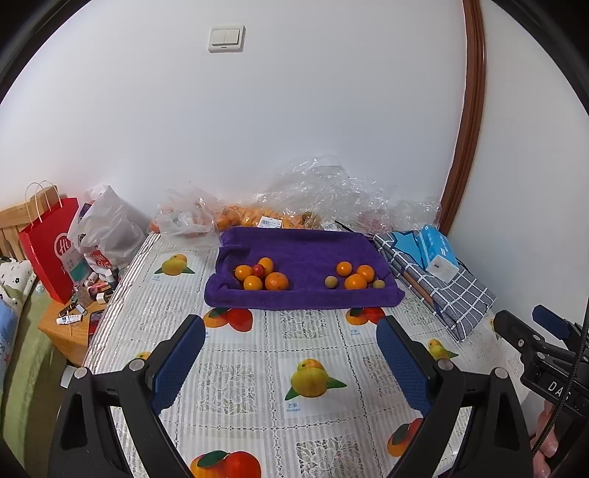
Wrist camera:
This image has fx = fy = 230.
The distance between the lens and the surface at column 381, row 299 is 0.404 m.
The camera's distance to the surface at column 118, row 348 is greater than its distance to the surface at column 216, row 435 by 0.058 m.
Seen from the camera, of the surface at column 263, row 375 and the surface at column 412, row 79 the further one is the surface at column 412, row 79.
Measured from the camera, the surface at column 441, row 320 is 0.379 m away.
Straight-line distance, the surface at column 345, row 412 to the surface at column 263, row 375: 0.124 m.
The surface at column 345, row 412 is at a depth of 0.240 m.
